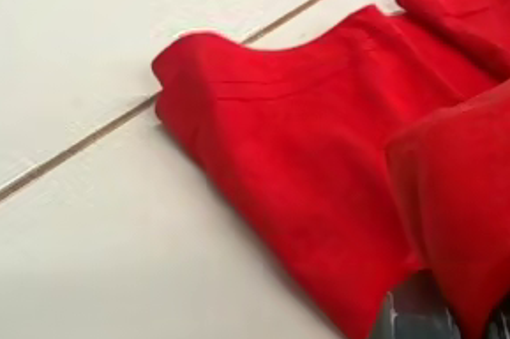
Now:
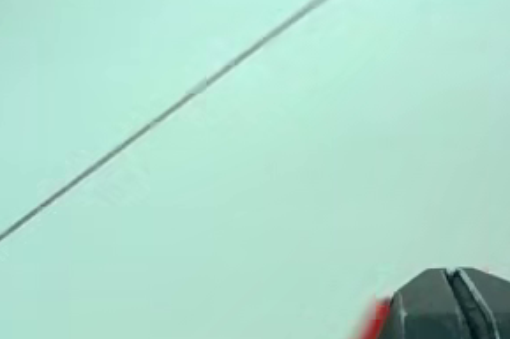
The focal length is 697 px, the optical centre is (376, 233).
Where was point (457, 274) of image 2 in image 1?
on the gripper
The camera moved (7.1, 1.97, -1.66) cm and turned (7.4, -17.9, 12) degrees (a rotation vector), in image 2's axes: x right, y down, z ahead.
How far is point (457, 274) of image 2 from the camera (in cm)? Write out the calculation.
Same point in image 1: it moves with the camera, so can't triangulate
Estimated depth ≈ 9.6 cm
